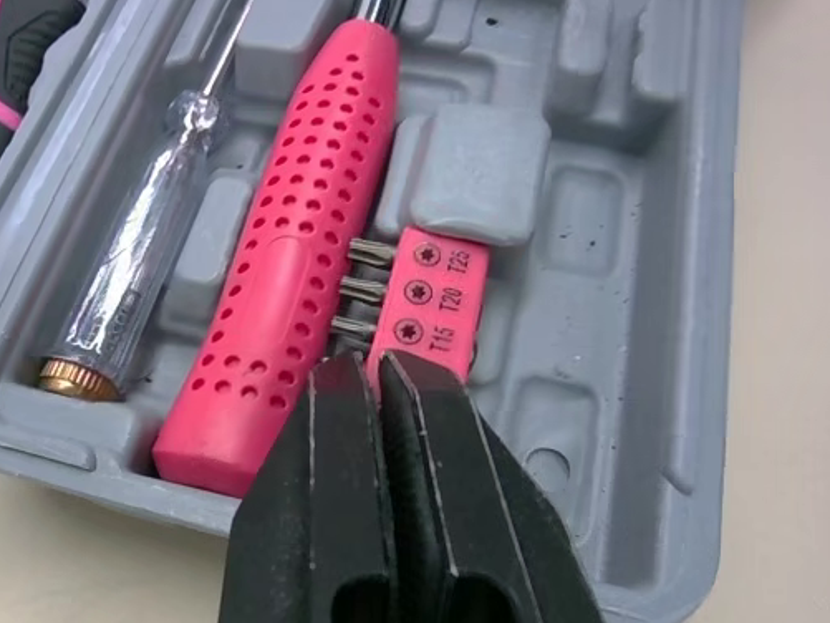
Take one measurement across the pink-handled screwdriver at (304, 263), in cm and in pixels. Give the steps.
True size ≈ 2.0 cm
Edges: (240, 238), (342, 278)
Apparent size = √((342 − 240)² + (278 − 238)²) = 110 px
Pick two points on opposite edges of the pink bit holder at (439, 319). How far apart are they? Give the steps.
True size ≈ 1.6 cm
Edges: (383, 306), (476, 329)
Apparent size = √((476 − 383)² + (329 − 306)²) = 96 px
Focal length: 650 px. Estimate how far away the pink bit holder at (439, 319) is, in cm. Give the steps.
Distance from the camera = focal length × true size / apparent size = 650 × 1.6 / 96 = 10.8 cm
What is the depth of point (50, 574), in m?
0.108
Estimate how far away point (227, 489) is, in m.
0.097
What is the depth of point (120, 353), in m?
0.112
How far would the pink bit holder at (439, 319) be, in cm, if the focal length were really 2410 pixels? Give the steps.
Distance from the camera = focal length × true size / apparent size = 2410 × 1.6 / 96 = 40.2 cm
